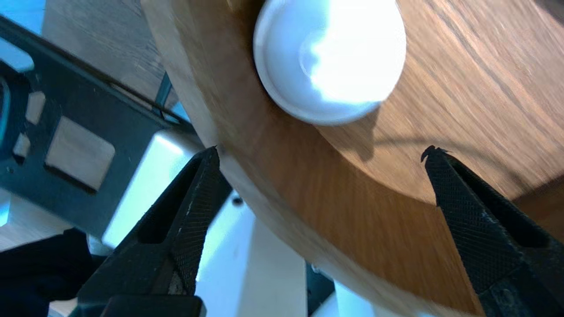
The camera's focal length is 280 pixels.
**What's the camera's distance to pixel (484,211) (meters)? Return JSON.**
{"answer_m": 0.081}

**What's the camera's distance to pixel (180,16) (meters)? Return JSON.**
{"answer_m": 0.103}

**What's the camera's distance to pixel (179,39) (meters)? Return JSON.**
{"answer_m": 0.106}

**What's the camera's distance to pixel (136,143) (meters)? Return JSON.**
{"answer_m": 0.237}

